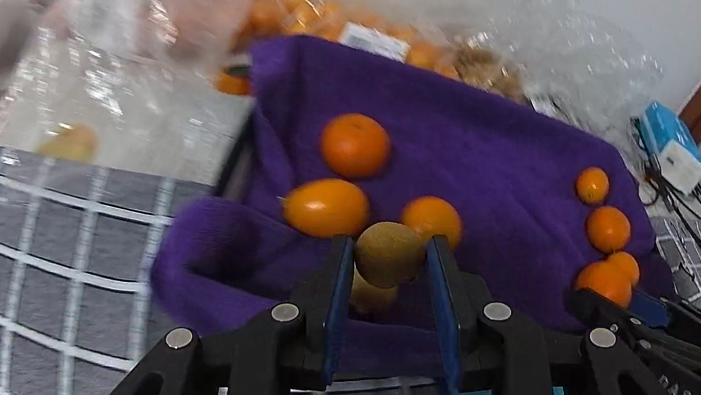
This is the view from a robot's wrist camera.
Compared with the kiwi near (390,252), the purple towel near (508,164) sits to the right in the photo.
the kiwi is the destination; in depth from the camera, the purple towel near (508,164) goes closer
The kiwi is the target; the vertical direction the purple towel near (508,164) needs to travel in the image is down.
